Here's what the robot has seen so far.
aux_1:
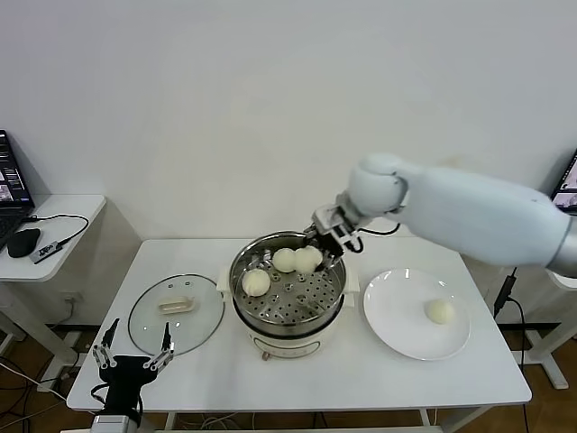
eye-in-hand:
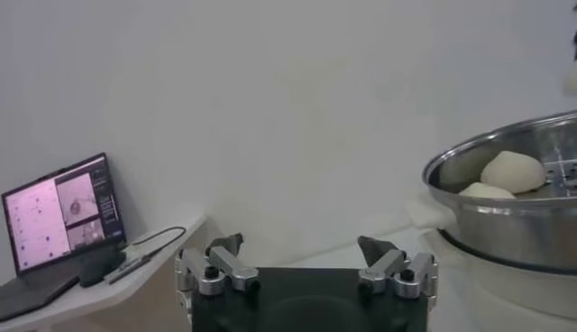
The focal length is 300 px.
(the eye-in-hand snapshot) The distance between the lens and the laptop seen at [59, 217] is 79.7 centimeters.
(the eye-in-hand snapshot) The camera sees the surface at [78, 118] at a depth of 79.0 centimeters.
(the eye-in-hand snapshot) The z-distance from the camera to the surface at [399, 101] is 67.8 centimeters.
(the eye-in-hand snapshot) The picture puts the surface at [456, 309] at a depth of 45.3 centimeters.
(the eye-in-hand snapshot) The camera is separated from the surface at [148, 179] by 79.8 centimeters.
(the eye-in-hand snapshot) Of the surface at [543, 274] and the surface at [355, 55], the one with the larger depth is the surface at [355, 55].
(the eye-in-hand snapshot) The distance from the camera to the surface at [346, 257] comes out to 71.2 centimeters.
